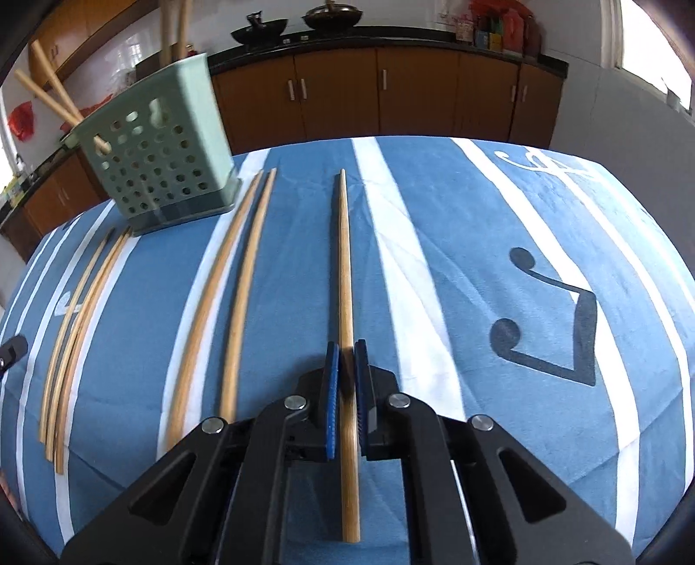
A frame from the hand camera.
Which one's nearer, point (363,52) or point (214,325)?
(A) point (363,52) (B) point (214,325)
Answer:
(B) point (214,325)
Find the depth of point (171,253).
(A) 8.8 cm (B) 19.2 cm (C) 1.8 cm (D) 4.0 cm
Answer:
(B) 19.2 cm
90 cm — is point (307,140) closer than that to the camera?
(A) No (B) Yes
Answer:
(A) No
